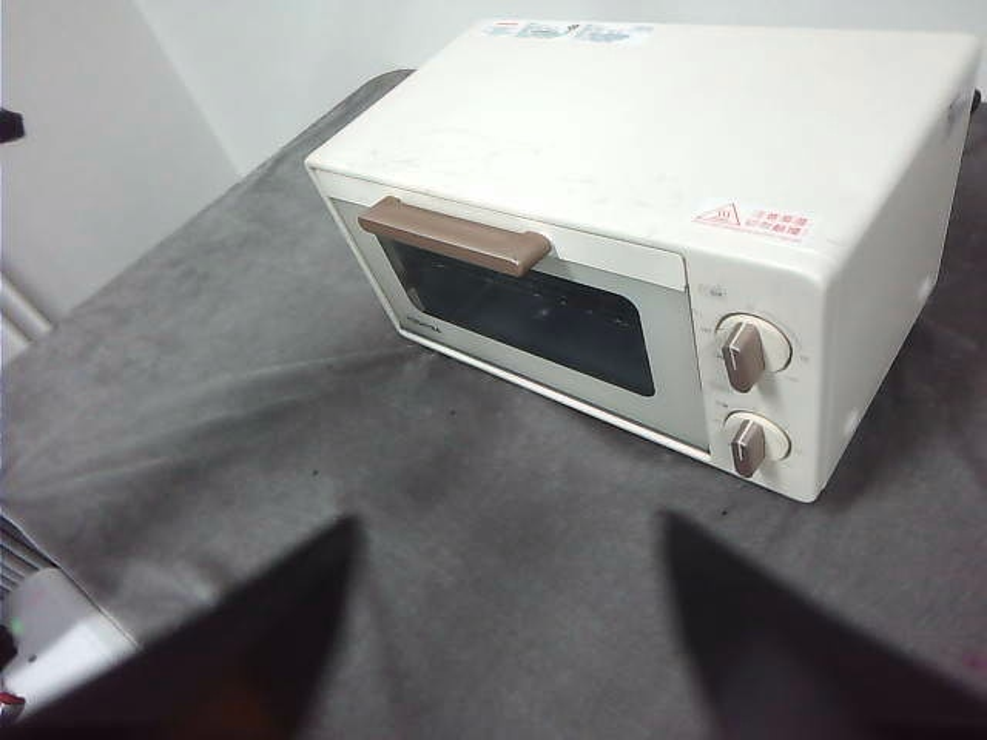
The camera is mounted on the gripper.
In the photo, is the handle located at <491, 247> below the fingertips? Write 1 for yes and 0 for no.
0
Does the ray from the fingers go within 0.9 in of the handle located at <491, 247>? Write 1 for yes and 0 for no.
1
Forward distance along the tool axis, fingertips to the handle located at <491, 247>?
27.9 cm
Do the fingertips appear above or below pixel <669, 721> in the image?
above
